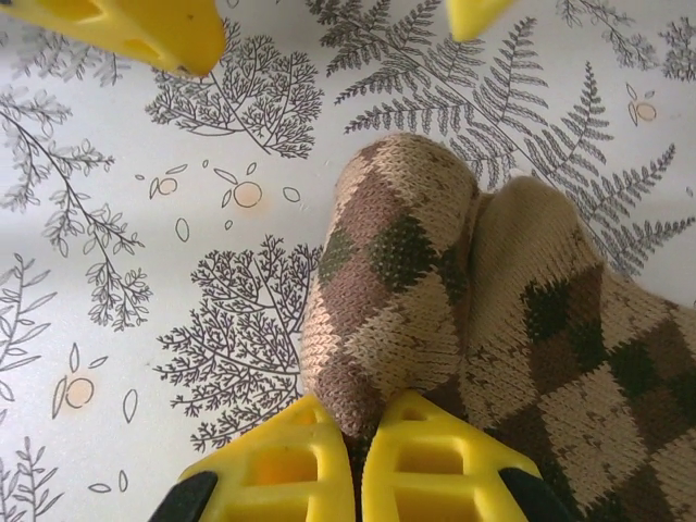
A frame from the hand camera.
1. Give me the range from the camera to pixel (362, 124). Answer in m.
Roughly 0.146 m from the viewpoint.
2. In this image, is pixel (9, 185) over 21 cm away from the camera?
Nope
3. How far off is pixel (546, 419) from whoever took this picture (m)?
Somewhere near 0.101 m.
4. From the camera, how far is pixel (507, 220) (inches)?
Somewhere near 4.4 in.
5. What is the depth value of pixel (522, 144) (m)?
The depth is 0.145 m.
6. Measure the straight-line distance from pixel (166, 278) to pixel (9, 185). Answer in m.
It's about 0.063 m.
